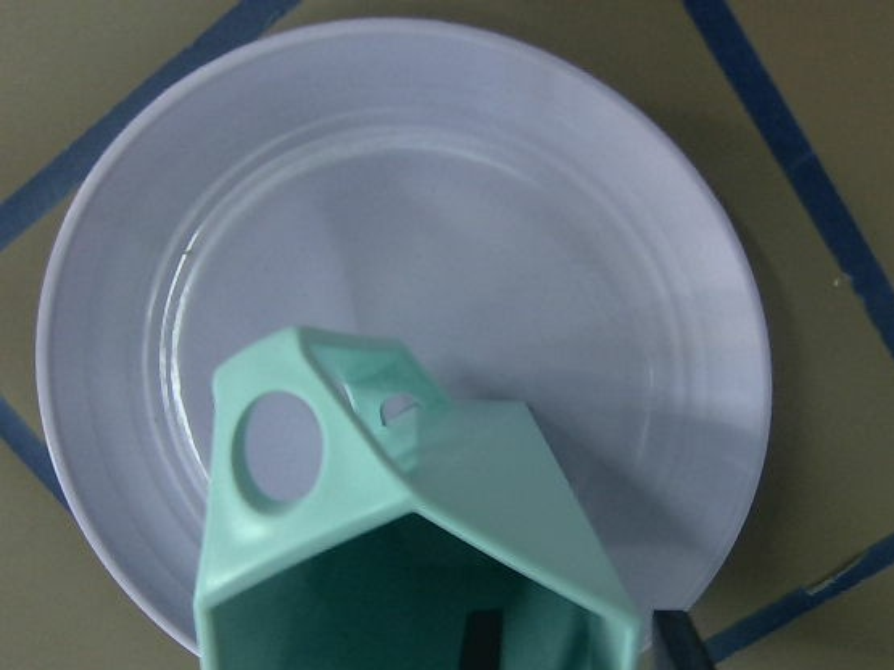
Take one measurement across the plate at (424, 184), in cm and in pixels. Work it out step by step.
True span ≈ 19.4 cm
Edges: (37, 355), (756, 294)
Span in the image = √((756 − 37)² + (355 − 294)²) = 722 px
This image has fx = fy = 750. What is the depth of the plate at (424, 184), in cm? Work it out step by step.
Distance from the camera = focal length × true span ÷ span in the image = 750 × 19.4 ÷ 722 = 20.2 cm
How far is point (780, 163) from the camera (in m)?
0.210
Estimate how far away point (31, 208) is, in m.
0.218
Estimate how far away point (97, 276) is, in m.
0.204
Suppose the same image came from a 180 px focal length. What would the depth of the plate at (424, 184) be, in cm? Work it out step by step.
Distance from the camera = focal length × true span ÷ span in the image = 180 × 19.4 ÷ 722 = 4.8 cm
